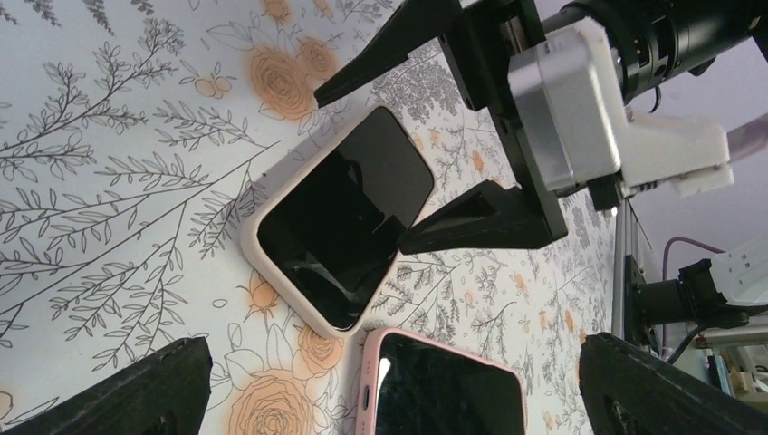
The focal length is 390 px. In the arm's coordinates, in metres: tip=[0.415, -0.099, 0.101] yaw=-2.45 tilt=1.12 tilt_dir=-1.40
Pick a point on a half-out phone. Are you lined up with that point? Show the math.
Half-out phone: pixel (321, 235)
Where the gripper would land if lowered vertically: (227, 377)
Gap right in the picture ~ 0.032 m
Gap up in the picture ~ 0.068 m
Picture right, in the arm's axes = (cos(yaw), sin(yaw)) = (cos(-2.45), sin(-2.45)) = (-0.770, -0.638)
Picture up, in the arm's axes = (-sin(yaw), cos(yaw)) = (0.638, -0.770)
Move = gap right * picture right + gap up * picture up = 0.032 * (-0.770, -0.638) + 0.068 * (0.638, -0.770) = (0.019, -0.073) m
Goal = tip + move = (0.415, -0.099) + (0.019, -0.073) = (0.434, -0.172) m
Distance to move = sqrt(0.019**2 + (-0.073)**2) = 0.075 m
Lined up (within 0.02 m)? 0.075 >= 0.02, so no
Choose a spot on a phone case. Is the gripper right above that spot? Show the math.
Phone case: pixel (369, 371)
Where the gripper would land if lowered vertically: (227, 377)
Gap right in the picture ~ 0.068 m
Gap up in the picture ~ 0.007 m
Picture right, in the arm's axes = (cos(yaw), sin(yaw)) = (cos(-2.45), sin(-2.45)) = (-0.770, -0.638)
Picture up, in the arm's axes = (-sin(yaw), cos(yaw)) = (0.638, -0.770)
Move = gap right * picture right + gap up * picture up = 0.068 * (-0.770, -0.638) + 0.007 * (0.638, -0.770) = (-0.048, -0.049) m
Goal = tip + move = (0.415, -0.099) + (-0.048, -0.049) = (0.367, -0.148) m
Distance to move = sqrt((-0.048)**2 + (-0.049)**2) = 0.069 m
Lined up (within 0.02 m)? 0.069 >= 0.02, so no
